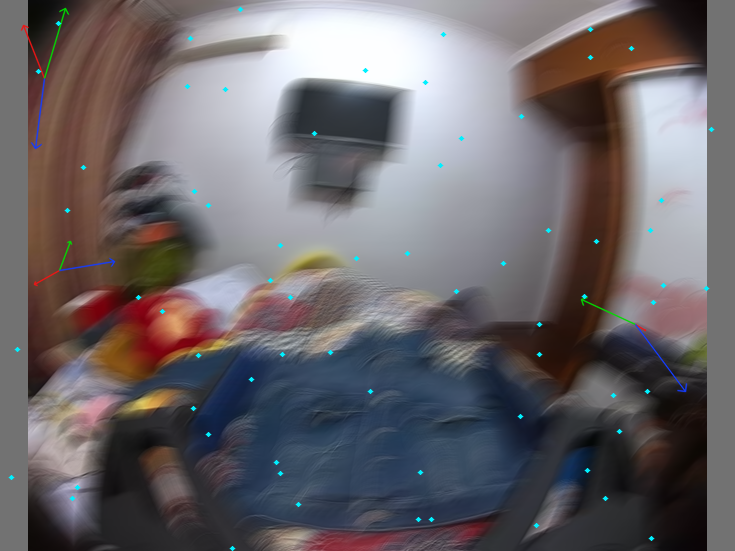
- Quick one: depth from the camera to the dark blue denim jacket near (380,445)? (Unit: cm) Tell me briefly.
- Approximately 34.2 centimeters.
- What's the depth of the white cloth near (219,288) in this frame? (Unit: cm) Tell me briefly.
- Close to 100.0 centimeters.
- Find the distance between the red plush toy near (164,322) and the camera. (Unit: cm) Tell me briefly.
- It's about 55.1 centimeters away.
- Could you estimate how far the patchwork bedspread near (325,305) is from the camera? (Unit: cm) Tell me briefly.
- Close to 89.2 centimeters.
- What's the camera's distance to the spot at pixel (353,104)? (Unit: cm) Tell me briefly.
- 147.1 centimeters.
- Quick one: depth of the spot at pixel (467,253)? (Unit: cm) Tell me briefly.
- Depth: 192.3 centimeters.
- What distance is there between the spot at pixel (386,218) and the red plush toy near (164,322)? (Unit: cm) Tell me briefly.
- The distance is about 150.6 centimeters.
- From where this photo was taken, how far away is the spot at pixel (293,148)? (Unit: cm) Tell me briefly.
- I'd say 157.3 centimeters.
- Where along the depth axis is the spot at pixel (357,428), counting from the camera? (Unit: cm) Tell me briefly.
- It's about 40.2 centimeters away.
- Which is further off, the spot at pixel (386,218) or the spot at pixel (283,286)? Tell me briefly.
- I think the spot at pixel (386,218).
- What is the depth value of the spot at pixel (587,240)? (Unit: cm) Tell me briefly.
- Depth: 166.5 centimeters.
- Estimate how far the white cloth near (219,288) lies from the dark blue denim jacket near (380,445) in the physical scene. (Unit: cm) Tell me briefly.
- Somewhere around 95.7 centimeters.
